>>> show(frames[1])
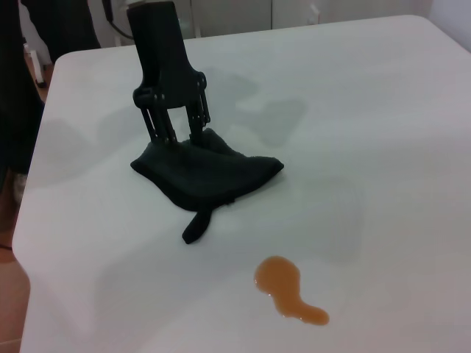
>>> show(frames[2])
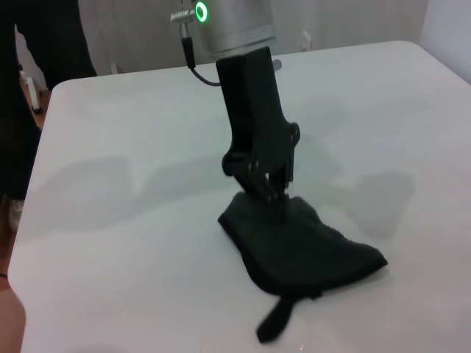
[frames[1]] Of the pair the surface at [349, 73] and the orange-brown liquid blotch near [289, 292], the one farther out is the surface at [349, 73].
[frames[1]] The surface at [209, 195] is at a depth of forty-four centimetres.
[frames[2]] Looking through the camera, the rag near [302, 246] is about forty-two centimetres away.
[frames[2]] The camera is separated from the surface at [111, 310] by thirty-eight centimetres.
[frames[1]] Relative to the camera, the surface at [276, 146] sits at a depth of fifty centimetres.
